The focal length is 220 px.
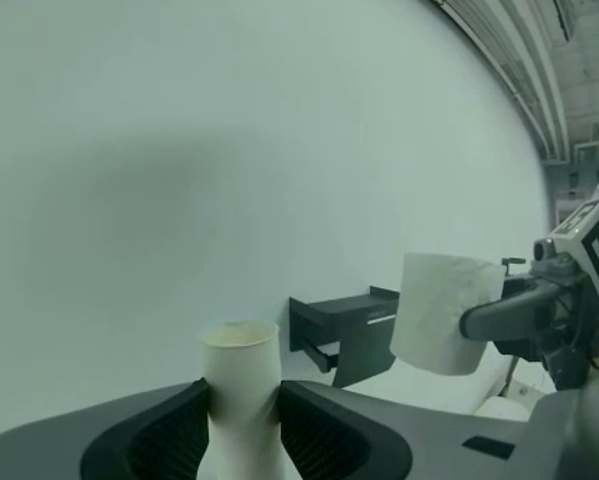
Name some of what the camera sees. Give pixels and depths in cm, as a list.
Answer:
- tube (244, 400): 7.5 cm

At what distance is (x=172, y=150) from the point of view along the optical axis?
0.865 ft

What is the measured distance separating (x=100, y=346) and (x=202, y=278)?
177 mm

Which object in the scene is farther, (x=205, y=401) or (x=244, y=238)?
(x=244, y=238)

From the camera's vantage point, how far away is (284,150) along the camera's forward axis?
349 millimetres

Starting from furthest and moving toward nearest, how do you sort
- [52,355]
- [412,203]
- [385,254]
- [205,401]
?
[412,203]
[385,254]
[52,355]
[205,401]

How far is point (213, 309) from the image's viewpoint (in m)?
0.273

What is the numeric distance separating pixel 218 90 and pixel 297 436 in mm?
416

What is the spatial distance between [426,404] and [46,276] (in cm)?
94.7

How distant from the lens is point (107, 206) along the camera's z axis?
0.214 metres

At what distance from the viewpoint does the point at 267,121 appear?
1.112 feet

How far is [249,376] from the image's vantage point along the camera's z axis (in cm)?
7.7

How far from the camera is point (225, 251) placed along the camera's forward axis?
28.9 centimetres

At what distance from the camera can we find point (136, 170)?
9.34 inches

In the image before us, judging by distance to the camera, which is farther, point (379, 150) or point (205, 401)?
point (379, 150)

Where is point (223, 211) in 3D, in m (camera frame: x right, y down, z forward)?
(-0.103, -0.043, 0.293)

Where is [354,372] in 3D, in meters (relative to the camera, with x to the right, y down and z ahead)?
(0.090, 0.188, 0.287)

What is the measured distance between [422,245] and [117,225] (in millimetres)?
607
